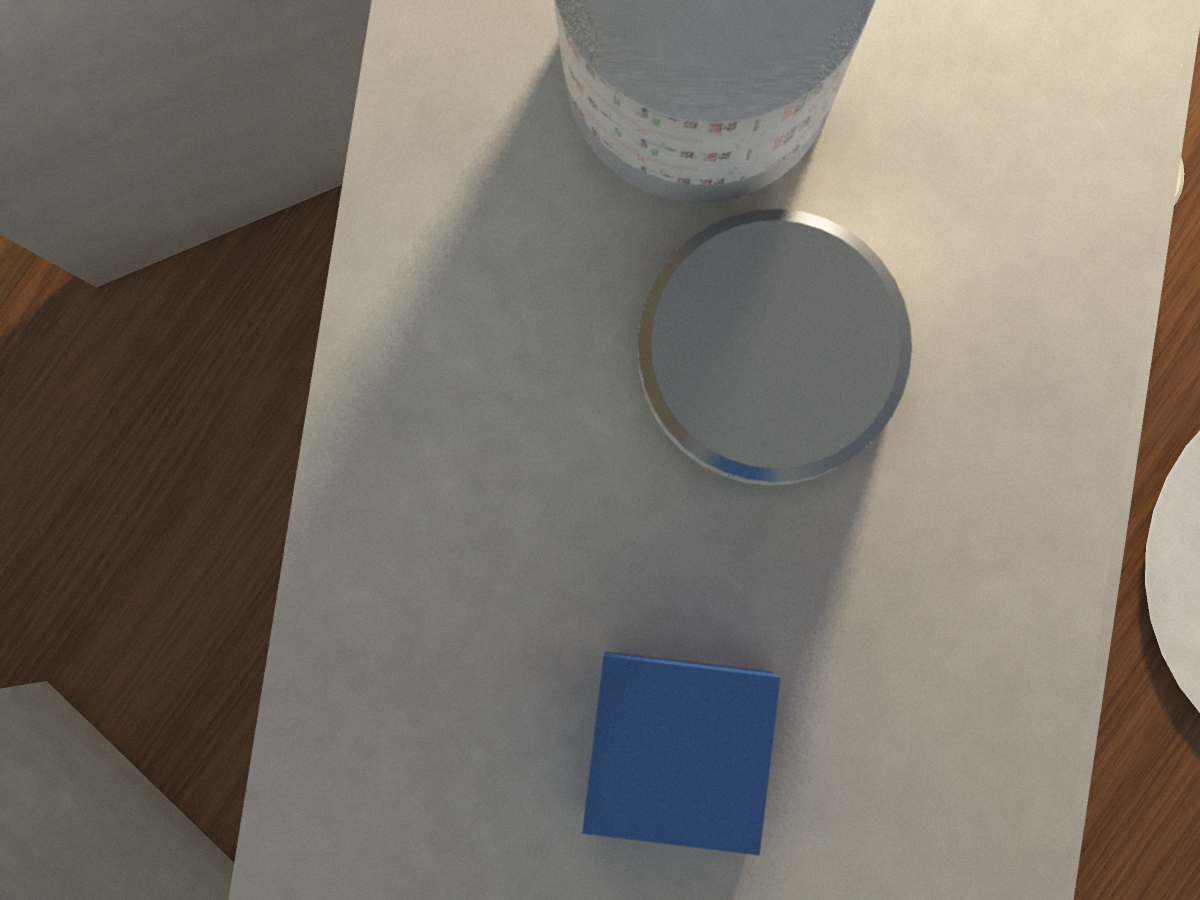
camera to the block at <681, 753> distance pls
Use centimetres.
Approximately 81.6 centimetres.
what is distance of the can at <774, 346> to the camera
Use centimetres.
Roughly 84.0 centimetres from the viewpoint.
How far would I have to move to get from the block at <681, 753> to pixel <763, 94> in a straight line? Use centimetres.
I'd say 22.0 centimetres.
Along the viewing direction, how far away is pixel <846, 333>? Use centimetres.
About 84.0 centimetres.
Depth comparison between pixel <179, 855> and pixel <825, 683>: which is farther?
Pixel <179, 855> is further away.
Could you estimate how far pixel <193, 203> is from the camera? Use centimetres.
Roughly 137.4 centimetres.
